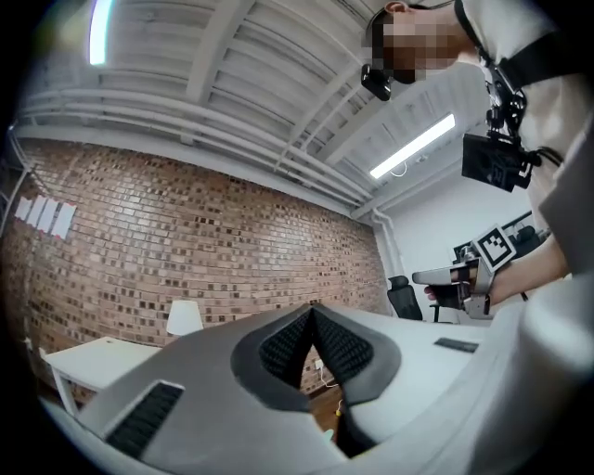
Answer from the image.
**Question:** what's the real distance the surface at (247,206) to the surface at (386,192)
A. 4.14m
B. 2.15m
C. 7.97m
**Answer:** B

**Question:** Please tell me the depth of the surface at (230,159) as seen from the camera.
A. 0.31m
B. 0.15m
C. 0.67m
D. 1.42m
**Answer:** D

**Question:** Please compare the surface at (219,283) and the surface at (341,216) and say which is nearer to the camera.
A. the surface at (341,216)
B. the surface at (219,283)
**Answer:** B

